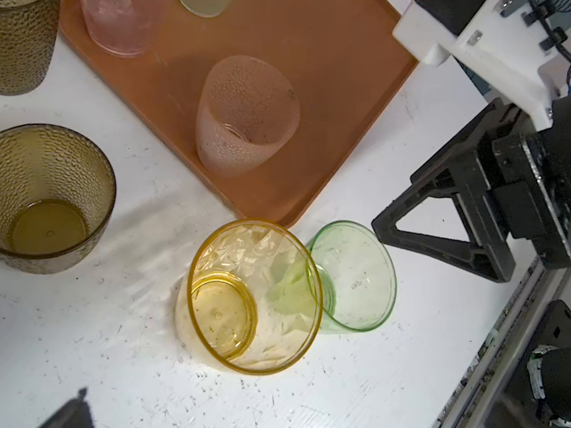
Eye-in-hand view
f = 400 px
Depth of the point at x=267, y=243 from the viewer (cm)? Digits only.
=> 27.0
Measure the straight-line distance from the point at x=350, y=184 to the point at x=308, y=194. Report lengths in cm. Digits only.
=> 5.6
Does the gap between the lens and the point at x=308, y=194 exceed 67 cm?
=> no
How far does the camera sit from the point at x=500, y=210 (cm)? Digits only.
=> 19.6
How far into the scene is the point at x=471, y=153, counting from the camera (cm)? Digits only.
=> 18.9
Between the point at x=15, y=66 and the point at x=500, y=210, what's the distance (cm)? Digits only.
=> 30.7
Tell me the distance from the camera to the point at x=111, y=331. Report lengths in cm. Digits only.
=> 28.1
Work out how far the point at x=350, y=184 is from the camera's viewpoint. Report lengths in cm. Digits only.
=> 41.7
